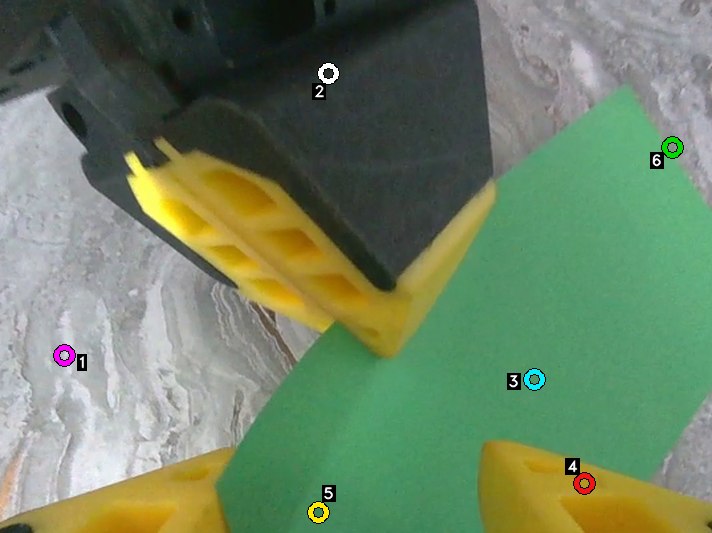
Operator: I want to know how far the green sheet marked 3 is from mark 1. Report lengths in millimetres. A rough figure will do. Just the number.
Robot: 129
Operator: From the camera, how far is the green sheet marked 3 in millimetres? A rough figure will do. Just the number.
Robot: 134
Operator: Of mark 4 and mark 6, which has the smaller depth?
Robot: mark 4
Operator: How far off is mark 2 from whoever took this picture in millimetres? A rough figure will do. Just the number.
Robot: 66
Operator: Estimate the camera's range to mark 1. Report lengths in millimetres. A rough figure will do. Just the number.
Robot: 145
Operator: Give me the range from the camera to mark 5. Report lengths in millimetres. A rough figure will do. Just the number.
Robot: 96
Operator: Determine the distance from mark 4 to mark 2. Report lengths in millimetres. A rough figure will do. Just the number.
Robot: 66
